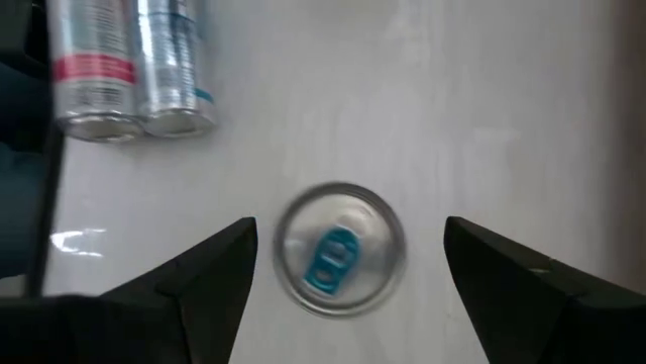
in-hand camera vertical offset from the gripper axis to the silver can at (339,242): down: 0.3 in
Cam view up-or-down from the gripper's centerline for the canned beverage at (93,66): up
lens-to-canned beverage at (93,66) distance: 8.8 in
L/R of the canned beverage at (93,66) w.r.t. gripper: left
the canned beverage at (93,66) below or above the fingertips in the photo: above
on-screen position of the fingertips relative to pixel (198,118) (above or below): below
